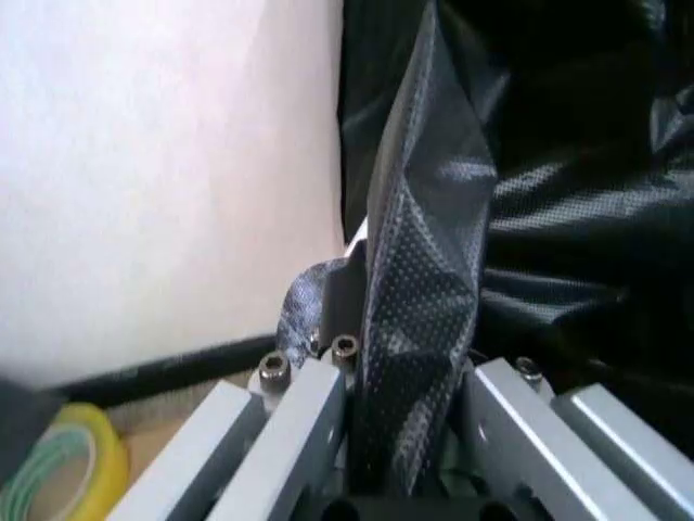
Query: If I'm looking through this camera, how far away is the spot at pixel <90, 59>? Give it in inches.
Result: ~11.3 in
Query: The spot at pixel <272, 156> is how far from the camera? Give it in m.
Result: ~0.362 m
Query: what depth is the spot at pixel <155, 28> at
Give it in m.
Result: ~0.287 m
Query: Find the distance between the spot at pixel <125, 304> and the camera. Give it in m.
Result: ~0.404 m
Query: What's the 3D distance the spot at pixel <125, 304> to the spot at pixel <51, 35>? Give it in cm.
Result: ~21.6 cm
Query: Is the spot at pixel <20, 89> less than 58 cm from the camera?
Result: Yes
